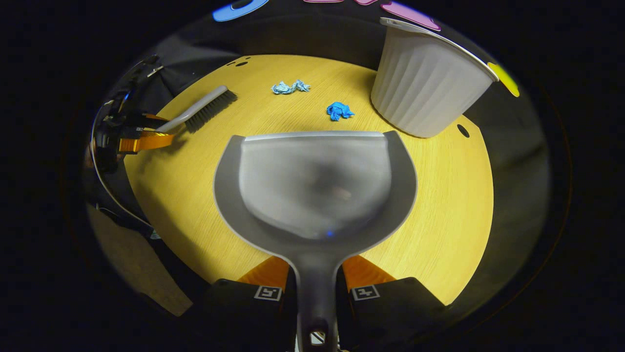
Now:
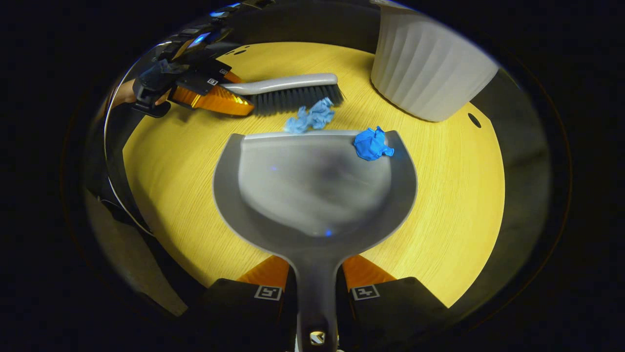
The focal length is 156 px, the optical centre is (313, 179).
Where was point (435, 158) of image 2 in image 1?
[427, 170]
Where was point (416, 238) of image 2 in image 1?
[416, 239]
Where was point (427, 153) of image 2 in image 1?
[421, 166]
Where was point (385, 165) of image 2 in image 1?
moved
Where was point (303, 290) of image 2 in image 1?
on the gripper
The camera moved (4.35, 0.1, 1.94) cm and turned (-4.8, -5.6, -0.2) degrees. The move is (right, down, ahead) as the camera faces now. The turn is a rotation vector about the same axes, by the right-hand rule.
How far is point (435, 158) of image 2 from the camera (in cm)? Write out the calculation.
In image 1: (427, 170)
Lens distortion: too large to triangulate
Depth ≈ 21.9 cm
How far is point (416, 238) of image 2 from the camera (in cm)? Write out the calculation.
In image 1: (416, 239)
Lens distortion: too large to triangulate
Depth ≈ 18.1 cm
